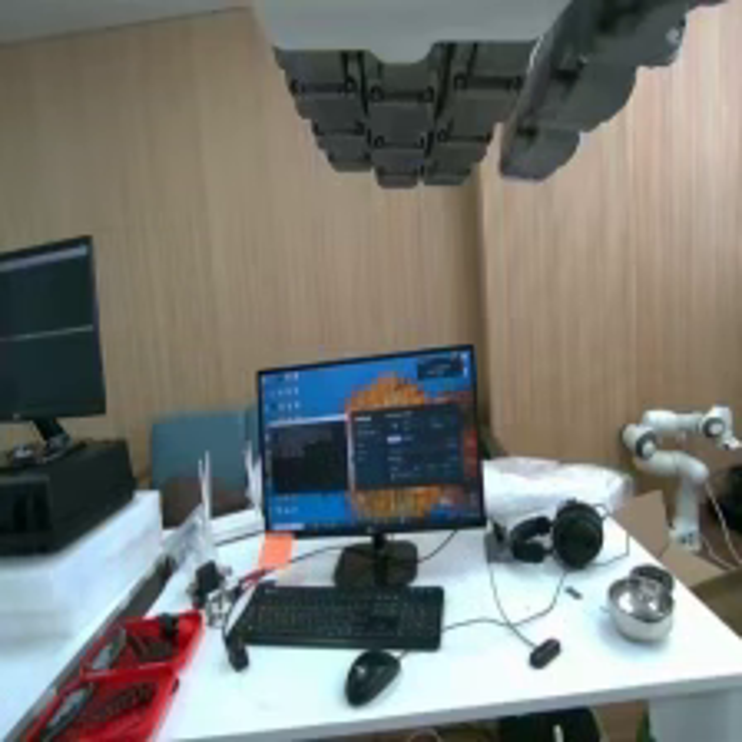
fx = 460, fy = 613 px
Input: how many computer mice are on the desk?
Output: there's one mouse.
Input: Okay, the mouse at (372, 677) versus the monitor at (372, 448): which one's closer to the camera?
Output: the mouse
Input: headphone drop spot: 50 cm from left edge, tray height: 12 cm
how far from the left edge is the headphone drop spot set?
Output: 50 cm
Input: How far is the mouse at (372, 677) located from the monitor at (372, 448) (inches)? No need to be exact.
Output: roughly 16 in
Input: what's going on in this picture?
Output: it's a white desk with a computer setup and some odds and ends on it, with a white robot arm off to the right and a wood-panelled wall behind.
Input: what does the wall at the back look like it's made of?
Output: it looks like wood panelling.
